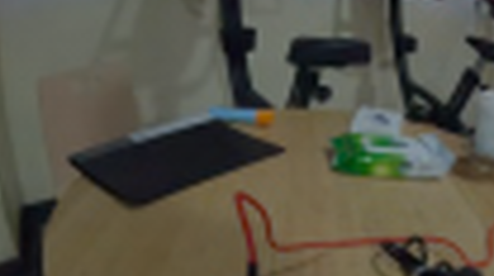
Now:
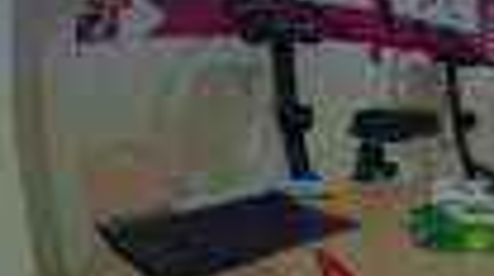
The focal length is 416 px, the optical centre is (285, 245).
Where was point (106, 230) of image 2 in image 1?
[78, 161]
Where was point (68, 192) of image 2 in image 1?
[22, 118]
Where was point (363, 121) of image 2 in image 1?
[300, 50]
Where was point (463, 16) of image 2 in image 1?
out of view
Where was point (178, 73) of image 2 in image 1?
out of view
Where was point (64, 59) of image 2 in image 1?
out of view
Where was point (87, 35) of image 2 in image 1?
out of view
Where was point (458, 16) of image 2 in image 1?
out of view
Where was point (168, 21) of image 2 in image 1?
out of view
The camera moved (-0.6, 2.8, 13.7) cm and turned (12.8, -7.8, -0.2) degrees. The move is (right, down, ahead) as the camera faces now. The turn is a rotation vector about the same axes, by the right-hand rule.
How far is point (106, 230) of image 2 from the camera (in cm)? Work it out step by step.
In image 1: (78, 161)
Lens distortion: too large to triangulate
Depth ≈ 56.5 cm
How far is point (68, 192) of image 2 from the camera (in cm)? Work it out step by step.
In image 1: (22, 118)
Lens distortion: too large to triangulate
Depth ≈ 180.1 cm
